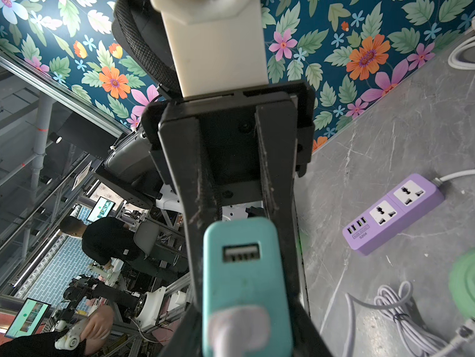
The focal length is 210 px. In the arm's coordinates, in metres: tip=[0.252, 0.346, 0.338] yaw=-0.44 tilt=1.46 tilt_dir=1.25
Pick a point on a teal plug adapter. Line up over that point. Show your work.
Teal plug adapter: at (228, 248)
Going straight down, the gripper lands at: (240, 299)
Offset right in the image ≈ 0.024 m, after correcting for the viewing angle (in raw pixels, the point is left of the landing spot)
Offset up in the image ≈ -0.002 m
Image right, in the arm's axes = (cos(yaw), sin(yaw)) = (cos(-0.44), sin(-0.44)) = (0.905, -0.426)
Image up, in the arm's axes = (-sin(yaw), cos(yaw)) = (0.426, 0.905)
Move = offset right × image right + offset up × image up = 0.024 × (0.905, -0.426) + (-0.002) × (0.426, 0.905) = (0.021, -0.012) m
New position = tip + move = (0.252, 0.346) + (0.021, -0.012) = (0.273, 0.334) m
Length of the move = √(0.021² + (-0.012)²) = 0.024 m
Lined up already (within 0.02 m)? 0.024 ≥ 0.02, so no
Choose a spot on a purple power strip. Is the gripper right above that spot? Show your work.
Purple power strip: at (416, 196)
Going straight down, the gripper lands at: (240, 299)
Offset right in the image ≈ 0.098 m
Offset up in the image ≈ 0.212 m
Image right, in the arm's axes = (cos(yaw), sin(yaw)) = (cos(-0.44), sin(-0.44)) = (0.905, -0.426)
Image up, in the arm's axes = (-sin(yaw), cos(yaw)) = (0.426, 0.905)
Move = offset right × image right + offset up × image up = 0.098 × (0.905, -0.426) + 0.212 × (0.426, 0.905) = (0.179, 0.150) m
New position = tip + move = (0.252, 0.346) + (0.179, 0.150) = (0.431, 0.496) m
Length of the move = √(0.179² + 0.150²) = 0.234 m
Lined up (within 0.02 m)? 0.234 ≥ 0.02, so no
